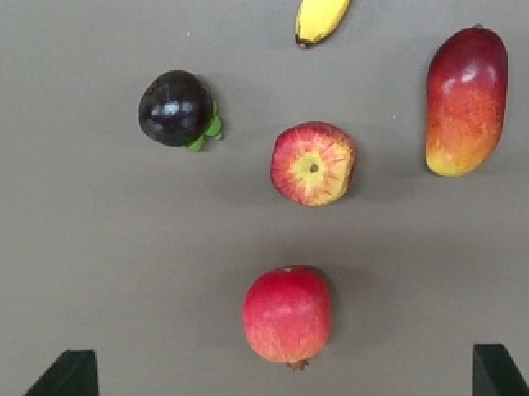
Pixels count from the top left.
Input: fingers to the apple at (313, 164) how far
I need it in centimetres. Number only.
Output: 33.2
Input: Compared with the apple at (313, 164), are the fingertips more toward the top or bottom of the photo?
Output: bottom
